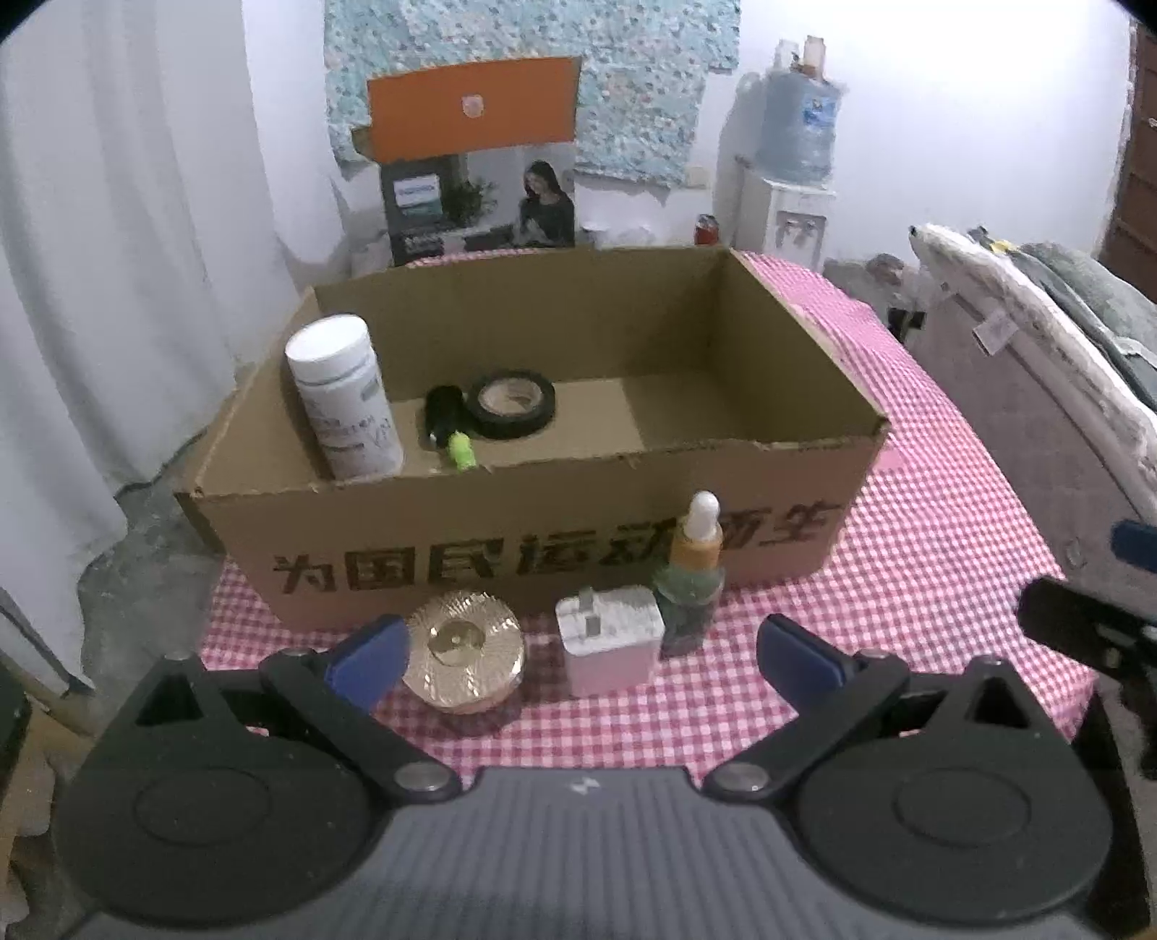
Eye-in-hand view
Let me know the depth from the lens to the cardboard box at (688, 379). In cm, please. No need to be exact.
around 43cm
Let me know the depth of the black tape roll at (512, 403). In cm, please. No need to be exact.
around 40cm
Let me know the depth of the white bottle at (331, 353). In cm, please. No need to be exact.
around 27cm
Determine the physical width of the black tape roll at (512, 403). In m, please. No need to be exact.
around 0.06m
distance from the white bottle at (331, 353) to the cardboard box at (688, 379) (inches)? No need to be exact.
around 11in
